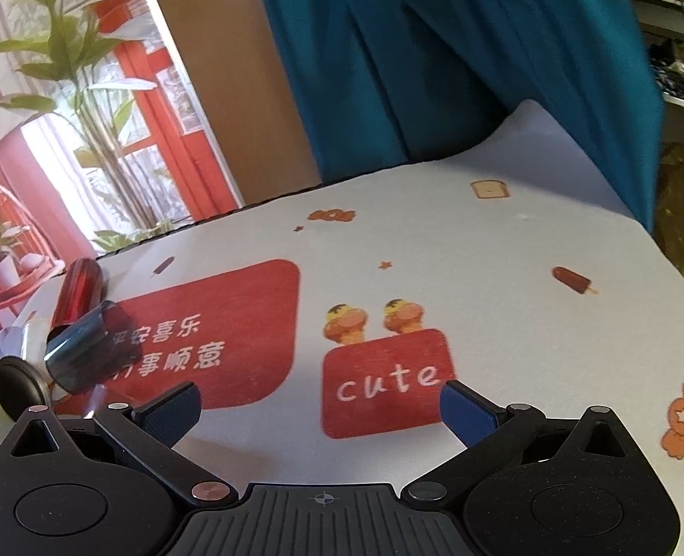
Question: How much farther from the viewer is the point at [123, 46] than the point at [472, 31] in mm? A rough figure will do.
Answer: approximately 212 millimetres

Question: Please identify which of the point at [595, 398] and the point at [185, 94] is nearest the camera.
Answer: the point at [595, 398]

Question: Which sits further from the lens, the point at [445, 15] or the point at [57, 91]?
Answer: the point at [57, 91]

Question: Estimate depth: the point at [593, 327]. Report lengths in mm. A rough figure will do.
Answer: approximately 225 millimetres

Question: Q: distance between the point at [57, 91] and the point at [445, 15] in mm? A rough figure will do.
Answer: approximately 715 millimetres

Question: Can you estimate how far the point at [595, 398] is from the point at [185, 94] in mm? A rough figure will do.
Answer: approximately 754 millimetres

